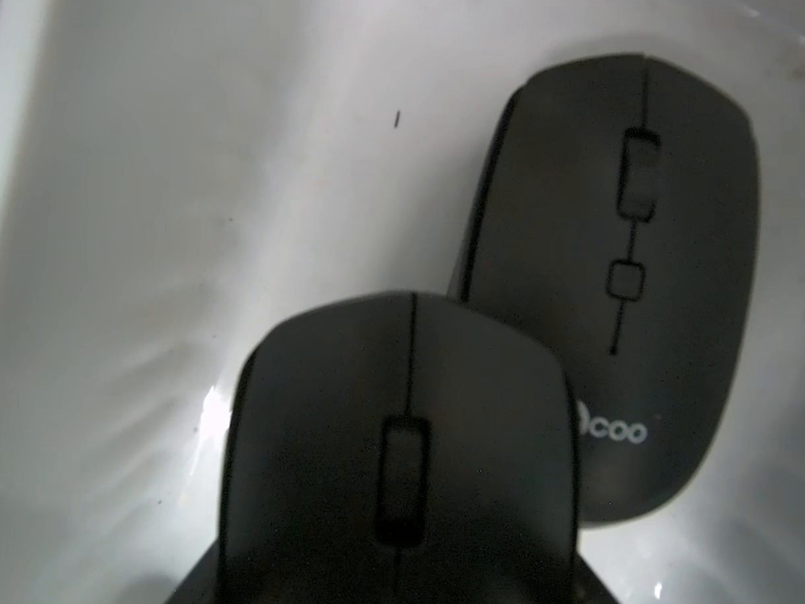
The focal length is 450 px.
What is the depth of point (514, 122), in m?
0.091
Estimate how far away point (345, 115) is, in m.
0.110
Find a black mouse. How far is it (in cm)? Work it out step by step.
Pixel: (606, 257)
Endpoints: (463, 248), (744, 324)
Size in the image = √((744 − 463)² + (324 − 248)²) = 291 px
Actual size ≈ 6.0 cm
Distance = focal length × actual size ÷ size in the image = 450 × 6.0 ÷ 291 = 9.3 cm
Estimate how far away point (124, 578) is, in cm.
12.4
